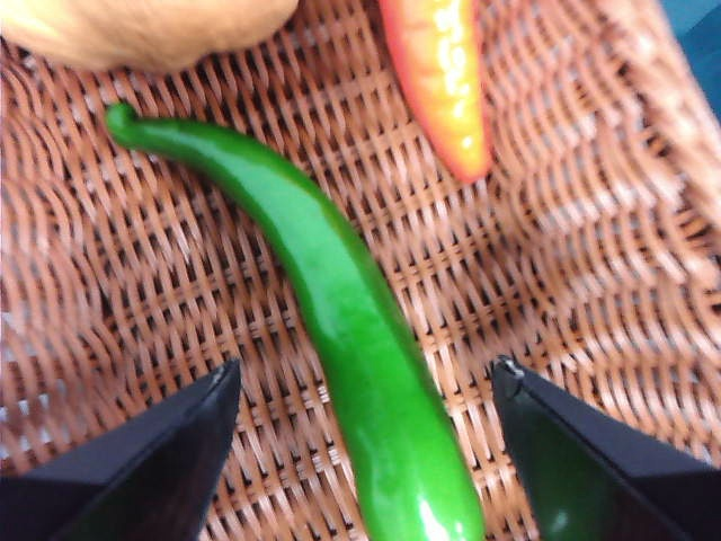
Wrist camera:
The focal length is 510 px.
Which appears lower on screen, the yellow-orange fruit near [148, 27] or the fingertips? the fingertips
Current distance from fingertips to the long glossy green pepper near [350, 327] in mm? 14 mm
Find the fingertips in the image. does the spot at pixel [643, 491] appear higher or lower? lower
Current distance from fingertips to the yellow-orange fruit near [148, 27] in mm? 112 mm
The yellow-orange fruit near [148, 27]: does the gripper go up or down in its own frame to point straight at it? up
